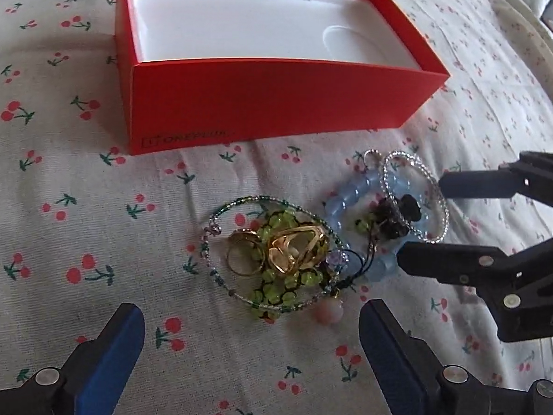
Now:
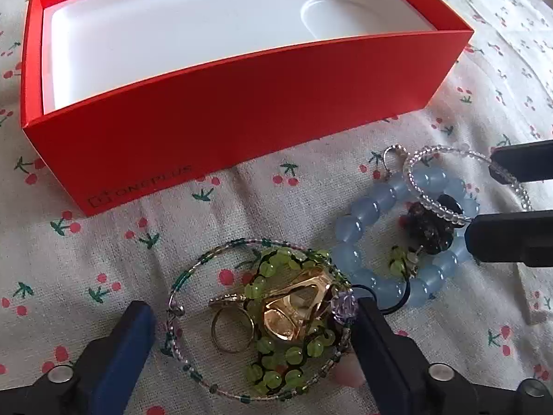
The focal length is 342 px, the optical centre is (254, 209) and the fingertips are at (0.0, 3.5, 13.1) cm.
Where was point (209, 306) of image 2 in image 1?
[229, 237]
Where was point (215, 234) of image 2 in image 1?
[236, 186]
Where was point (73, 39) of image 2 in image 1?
[149, 9]
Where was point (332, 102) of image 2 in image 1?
[336, 107]
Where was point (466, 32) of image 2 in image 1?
[444, 76]
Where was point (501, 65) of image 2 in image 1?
[469, 106]
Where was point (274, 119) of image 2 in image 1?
[294, 110]
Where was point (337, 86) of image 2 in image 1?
[344, 96]
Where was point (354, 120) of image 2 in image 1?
[346, 125]
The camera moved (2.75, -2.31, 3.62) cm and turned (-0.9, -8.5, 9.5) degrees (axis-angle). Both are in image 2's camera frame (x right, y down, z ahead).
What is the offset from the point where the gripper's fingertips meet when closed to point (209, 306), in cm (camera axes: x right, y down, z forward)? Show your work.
In image 1: (229, 237)
Lens distortion: small
Without the rotation = (229, 237) rotated by (0.9, 8.5, -9.5) degrees = (284, 231)
Parallax in x = 284 - 209 = 75 px
Pixels from centre = 284 - 254 = 30 px
Depth = (focal length * move right - pixels from centre * move ahead) / parallax = (342 * 2.75 - 30 * 3.62) / 75 = (940.5 - 108.6) / 75 = 831.9 / 75 = 11.1 cm
Right of the camera = (x - centre x) * depth / focal length = (209 - 254) * 11.1 / 342 = -1.5 cm
Down from the camera = (y - centre y) * depth / focal length = (306 - 209) * 11.1 / 342 = 3.1 cm
From the fingertips = (right, down, depth) - fingertips = (-1.5, 3.1, 11.1) - (0.0, 3.5, 13.1) = (-1.5, -0.4, -2.0) cm
Between the fingers? yes
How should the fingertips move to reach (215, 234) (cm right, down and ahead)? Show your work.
In image 1: (236, 186)
Lens distortion: small
Without the rotation = (236, 186) rotated by (0.9, 8.5, -9.5) degrees = (283, 180)
Parallax in x = 283 - 215 = 68 px
Pixels from centre = 283 - 254 = 29 px
Depth = (focal length * move right - pixels from centre * move ahead) / parallax = (342 * 2.75 - 29 * 3.62) / 68 = (940.5 - 104.98) / 68 = 835.52 / 68 = 12.3 cm
Right of the camera = (x - centre x) * depth / focal length = (215 - 254) * 12.3 / 342 = -1.4 cm
Down from the camera = (y - centre y) * depth / focal length = (234 - 209) * 12.3 / 342 = 0.9 cm
From the fingertips = (right, down, depth) - fingertips = (-1.4, 0.9, 12.3) - (0.0, 3.5, 13.1) = (-1.4, -2.6, -0.8) cm
Between the fingers? no
